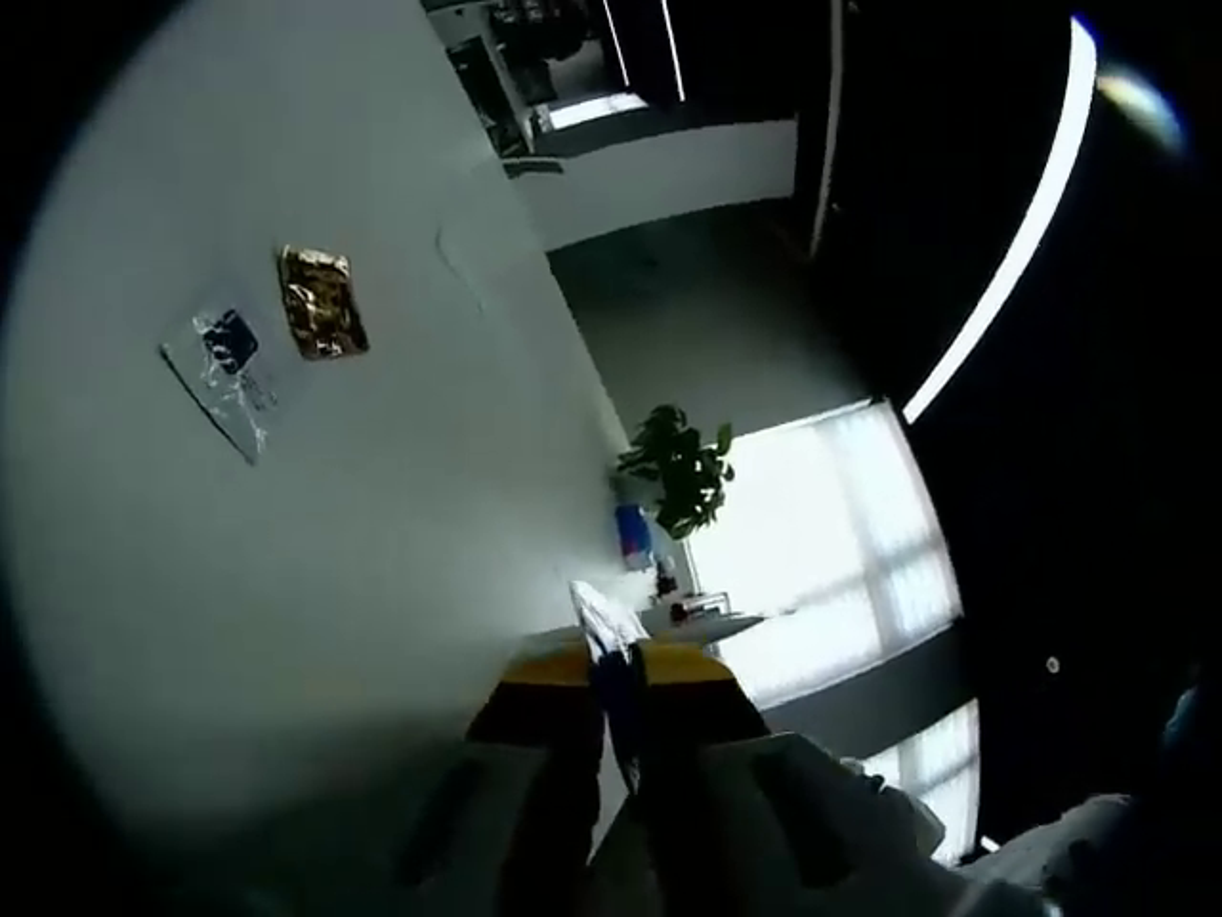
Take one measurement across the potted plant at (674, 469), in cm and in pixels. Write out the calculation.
Physical size ≈ 28.6 cm
Endpoints: (630, 449), (722, 491)
Apparent size = √((722 − 630)² + (491 − 449)²) = 101 px
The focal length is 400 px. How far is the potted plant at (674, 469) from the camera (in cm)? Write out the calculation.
Depth = focal length × physical size ÷ apparent size = 400 × 28.6 ÷ 101 = 113.3 cm
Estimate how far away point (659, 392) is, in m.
2.91
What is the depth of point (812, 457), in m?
2.62
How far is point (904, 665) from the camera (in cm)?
194.4
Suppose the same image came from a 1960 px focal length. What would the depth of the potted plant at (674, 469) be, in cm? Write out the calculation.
Depth = focal length × physical size ÷ apparent size = 1960 × 28.6 ÷ 101 = 555.0 cm
